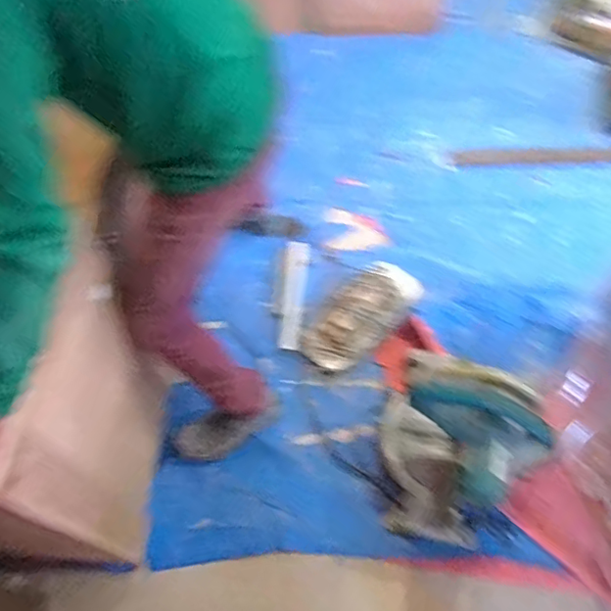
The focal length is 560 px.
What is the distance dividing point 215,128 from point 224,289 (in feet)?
3.351

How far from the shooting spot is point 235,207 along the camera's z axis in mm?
1087

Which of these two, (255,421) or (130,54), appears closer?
(130,54)

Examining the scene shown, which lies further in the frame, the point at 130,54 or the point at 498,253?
the point at 498,253

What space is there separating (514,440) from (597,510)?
368mm

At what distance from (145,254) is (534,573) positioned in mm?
1167

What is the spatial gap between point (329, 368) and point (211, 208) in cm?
74.2

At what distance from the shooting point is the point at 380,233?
1.906 m

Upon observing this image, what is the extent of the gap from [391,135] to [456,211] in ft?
1.554

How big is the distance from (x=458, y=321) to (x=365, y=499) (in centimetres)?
60.5

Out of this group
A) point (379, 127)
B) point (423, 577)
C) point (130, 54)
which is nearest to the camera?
point (130, 54)

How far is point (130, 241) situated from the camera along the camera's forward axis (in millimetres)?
1044

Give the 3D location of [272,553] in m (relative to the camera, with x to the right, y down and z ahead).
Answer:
(-0.081, 0.616, 1.397)

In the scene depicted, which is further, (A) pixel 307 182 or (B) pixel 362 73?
(B) pixel 362 73

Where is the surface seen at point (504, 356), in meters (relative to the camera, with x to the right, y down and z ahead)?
(0.573, 0.148, 1.617)

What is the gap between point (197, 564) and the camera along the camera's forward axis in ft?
4.531

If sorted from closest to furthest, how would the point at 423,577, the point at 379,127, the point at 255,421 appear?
the point at 423,577 → the point at 255,421 → the point at 379,127

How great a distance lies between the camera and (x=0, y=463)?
743 mm

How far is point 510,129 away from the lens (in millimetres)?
2149

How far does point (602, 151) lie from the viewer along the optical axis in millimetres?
1988

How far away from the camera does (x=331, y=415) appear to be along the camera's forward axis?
5.352 feet

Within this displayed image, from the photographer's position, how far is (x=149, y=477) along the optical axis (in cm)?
136.3

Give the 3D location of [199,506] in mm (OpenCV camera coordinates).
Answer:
(-270, 512, 1430)
